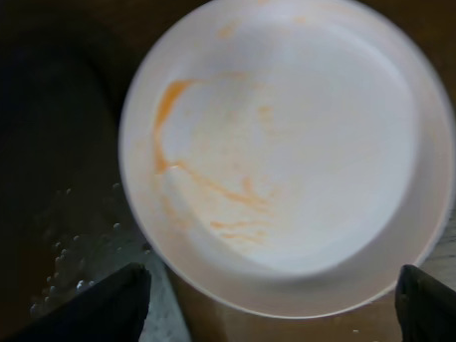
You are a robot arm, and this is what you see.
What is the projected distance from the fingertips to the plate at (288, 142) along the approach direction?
117 mm
